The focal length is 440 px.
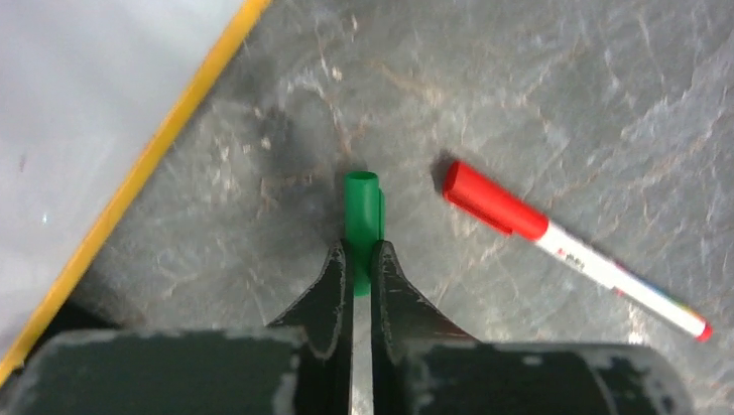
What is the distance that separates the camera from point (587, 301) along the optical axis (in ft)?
0.589

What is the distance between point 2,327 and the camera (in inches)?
4.64

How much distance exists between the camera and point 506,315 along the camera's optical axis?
0.176 meters

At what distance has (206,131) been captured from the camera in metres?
0.135

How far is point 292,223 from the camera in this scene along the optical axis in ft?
0.490

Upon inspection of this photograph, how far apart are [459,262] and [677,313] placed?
0.314ft

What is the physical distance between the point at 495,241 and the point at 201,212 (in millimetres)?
105

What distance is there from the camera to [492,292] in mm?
171

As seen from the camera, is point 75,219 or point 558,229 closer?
point 75,219

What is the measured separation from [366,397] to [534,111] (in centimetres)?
12.7

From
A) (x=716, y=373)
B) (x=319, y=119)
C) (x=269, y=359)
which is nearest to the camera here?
(x=269, y=359)

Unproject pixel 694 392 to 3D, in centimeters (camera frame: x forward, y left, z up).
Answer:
(20.7, -15.7, -8.9)

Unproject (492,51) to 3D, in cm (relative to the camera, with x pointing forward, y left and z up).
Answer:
(13.9, -4.1, 5.0)

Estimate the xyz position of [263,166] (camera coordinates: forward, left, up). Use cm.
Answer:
(14.2, 3.3, 1.3)

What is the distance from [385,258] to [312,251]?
0.116 feet

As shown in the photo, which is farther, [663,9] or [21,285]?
[663,9]

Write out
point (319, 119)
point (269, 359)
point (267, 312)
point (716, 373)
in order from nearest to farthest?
point (269, 359)
point (319, 119)
point (267, 312)
point (716, 373)

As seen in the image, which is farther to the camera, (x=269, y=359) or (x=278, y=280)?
(x=278, y=280)

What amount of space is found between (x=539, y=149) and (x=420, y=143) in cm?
4.4

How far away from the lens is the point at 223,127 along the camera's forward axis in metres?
0.136

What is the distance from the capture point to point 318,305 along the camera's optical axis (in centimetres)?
9.2

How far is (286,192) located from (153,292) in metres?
0.058

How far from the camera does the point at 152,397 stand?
3.1cm
